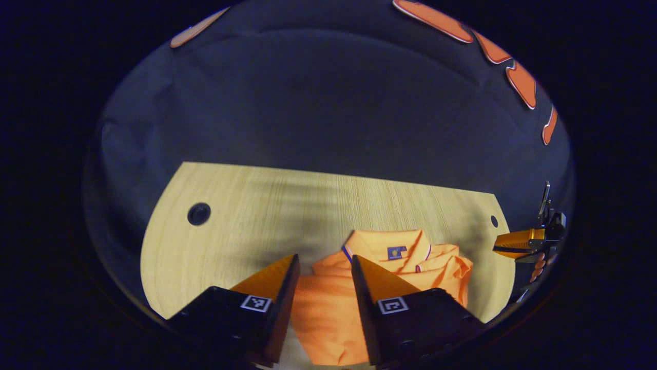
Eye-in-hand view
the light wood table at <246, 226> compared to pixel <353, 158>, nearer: light wood table at <246, 226>
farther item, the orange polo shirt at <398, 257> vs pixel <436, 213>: pixel <436, 213>
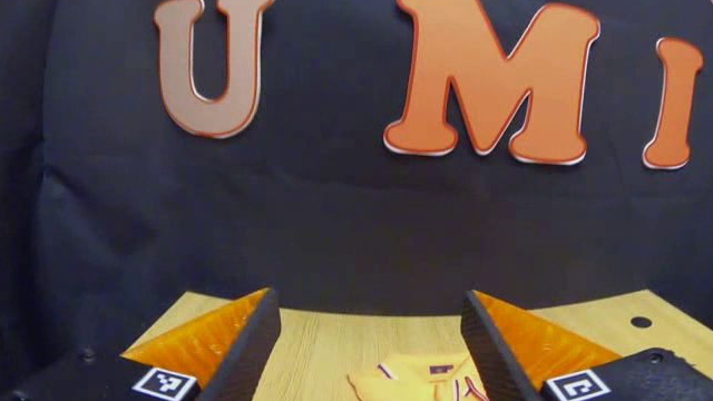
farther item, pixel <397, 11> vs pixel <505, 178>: pixel <505, 178>
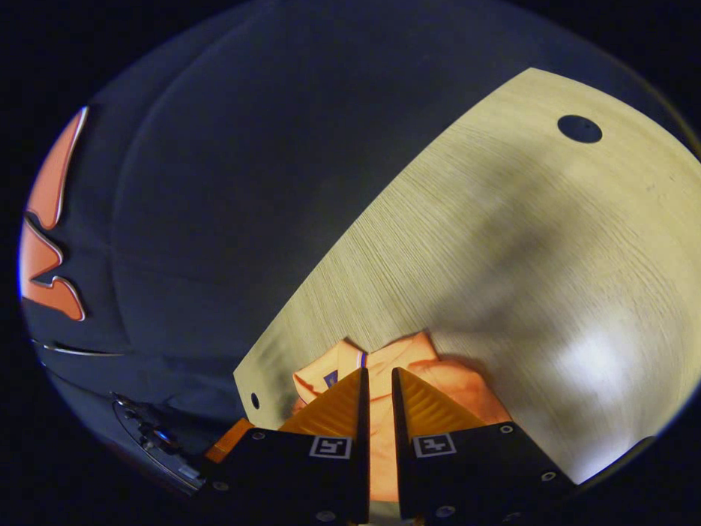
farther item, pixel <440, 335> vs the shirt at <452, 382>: pixel <440, 335>
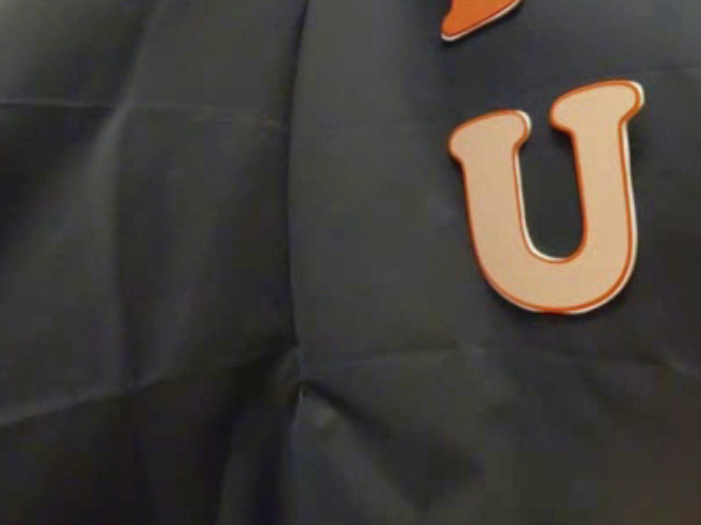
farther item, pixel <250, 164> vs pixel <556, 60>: pixel <250, 164>
